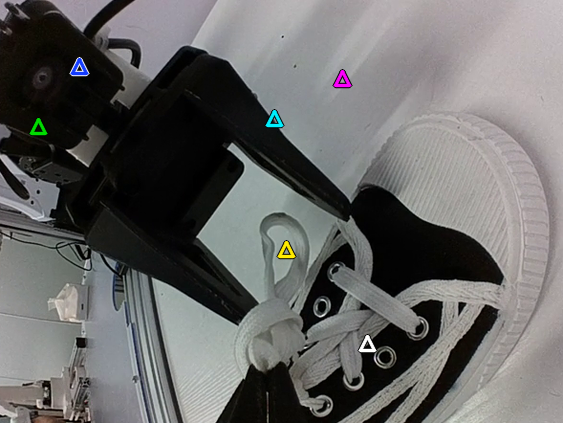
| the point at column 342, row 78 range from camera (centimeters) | 22.0 |
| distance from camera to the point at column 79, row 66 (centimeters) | 8.3 |
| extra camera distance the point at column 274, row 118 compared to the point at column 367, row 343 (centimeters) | 16.1 |
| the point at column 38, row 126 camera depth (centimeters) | 8.2 |
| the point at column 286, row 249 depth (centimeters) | 23.0 |
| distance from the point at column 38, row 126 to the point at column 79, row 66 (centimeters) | 2.3 |
